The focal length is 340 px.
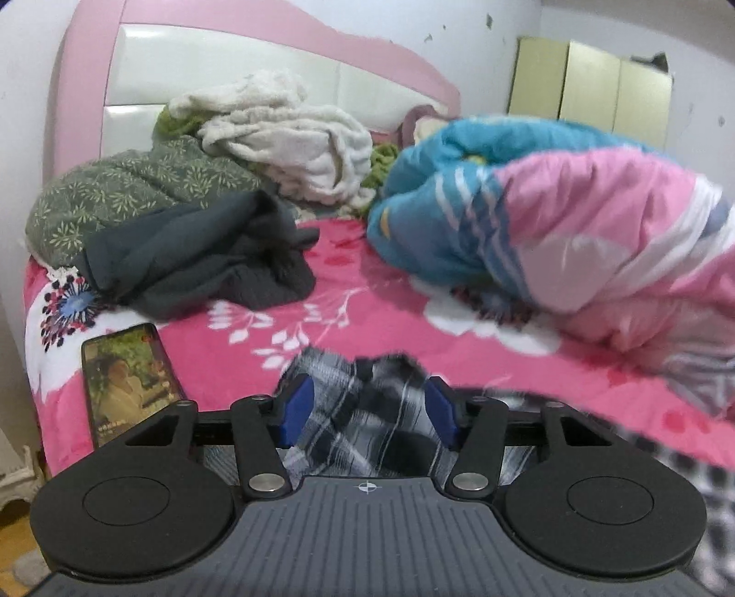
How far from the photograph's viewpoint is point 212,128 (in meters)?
0.532

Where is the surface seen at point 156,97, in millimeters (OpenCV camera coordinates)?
(-437, -423, 516)

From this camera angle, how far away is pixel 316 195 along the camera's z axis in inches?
24.50

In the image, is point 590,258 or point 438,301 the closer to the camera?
point 590,258

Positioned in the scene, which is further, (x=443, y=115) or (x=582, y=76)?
(x=582, y=76)

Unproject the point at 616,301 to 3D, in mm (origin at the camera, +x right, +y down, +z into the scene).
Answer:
(295, -1, 333)

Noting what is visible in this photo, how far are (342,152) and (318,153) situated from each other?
4.9cm

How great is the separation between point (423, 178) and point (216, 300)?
36.0 centimetres

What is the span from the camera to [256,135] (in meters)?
0.532

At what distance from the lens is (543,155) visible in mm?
317

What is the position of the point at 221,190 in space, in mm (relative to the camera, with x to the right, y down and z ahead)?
(-244, -187, 513)

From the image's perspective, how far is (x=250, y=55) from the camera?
2.069ft

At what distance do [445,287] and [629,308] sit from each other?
251 millimetres

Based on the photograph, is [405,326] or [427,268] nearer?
[405,326]

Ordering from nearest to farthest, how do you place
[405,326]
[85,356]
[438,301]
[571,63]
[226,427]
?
1. [226,427]
2. [85,356]
3. [405,326]
4. [438,301]
5. [571,63]

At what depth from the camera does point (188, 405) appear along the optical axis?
0.085 meters

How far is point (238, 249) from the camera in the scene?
0.341m

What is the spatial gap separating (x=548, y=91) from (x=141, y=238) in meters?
2.210

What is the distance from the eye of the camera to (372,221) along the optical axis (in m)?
0.572

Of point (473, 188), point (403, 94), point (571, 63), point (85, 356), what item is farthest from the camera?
point (571, 63)

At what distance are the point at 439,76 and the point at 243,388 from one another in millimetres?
1416

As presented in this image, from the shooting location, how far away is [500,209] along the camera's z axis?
0.323 m

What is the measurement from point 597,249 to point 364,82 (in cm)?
90.5
